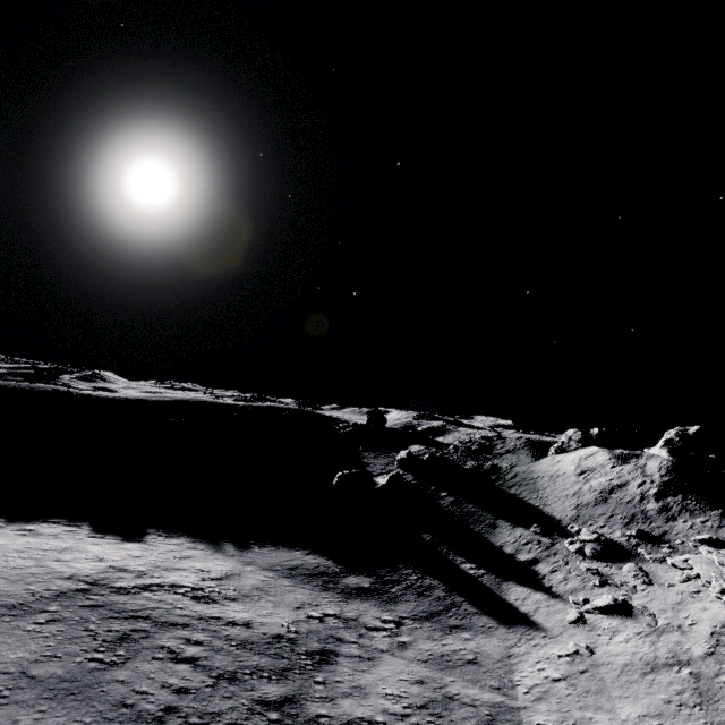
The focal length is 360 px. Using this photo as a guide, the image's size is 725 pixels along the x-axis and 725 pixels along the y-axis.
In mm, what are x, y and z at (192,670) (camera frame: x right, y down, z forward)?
(-6063, 10937, 12891)

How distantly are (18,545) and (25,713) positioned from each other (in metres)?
13.1

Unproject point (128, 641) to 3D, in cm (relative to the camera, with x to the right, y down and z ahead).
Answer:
(-877, 1047, 1359)

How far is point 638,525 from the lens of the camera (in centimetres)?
2553

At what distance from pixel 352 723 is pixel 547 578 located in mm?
15663

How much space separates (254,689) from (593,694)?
44.4 ft

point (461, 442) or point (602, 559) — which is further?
point (461, 442)

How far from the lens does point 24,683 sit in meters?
11.0

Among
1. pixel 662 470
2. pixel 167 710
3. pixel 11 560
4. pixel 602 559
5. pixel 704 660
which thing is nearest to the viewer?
pixel 167 710

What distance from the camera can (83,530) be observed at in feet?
74.9

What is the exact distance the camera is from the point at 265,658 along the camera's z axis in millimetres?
14266

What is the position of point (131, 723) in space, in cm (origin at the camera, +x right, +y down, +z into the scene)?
(-667, 1044, 1048)

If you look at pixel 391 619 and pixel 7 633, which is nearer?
pixel 7 633

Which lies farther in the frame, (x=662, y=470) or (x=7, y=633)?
(x=662, y=470)

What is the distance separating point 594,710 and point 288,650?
40.2 ft

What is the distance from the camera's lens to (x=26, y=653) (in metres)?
12.1

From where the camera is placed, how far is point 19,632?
13.0 m

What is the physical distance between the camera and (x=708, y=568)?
20047 mm

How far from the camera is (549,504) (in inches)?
1176

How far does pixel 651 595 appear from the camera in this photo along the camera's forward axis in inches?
768

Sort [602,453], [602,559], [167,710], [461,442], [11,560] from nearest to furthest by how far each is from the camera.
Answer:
[167,710] < [11,560] < [602,559] < [602,453] < [461,442]

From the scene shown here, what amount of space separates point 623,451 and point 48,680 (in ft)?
139

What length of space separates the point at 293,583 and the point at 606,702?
15.2 metres
